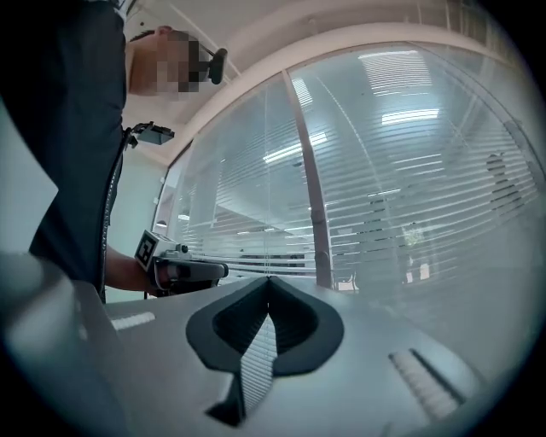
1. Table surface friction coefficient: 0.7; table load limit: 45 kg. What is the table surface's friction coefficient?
0.7
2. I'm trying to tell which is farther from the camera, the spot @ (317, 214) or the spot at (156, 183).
The spot at (156, 183)
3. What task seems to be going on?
Someone operating hand-held grippers at a table
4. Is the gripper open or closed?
Closed at the tips
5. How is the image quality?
It is a slightly soft, hazy fisheye view with dark corners and the face pixelated.
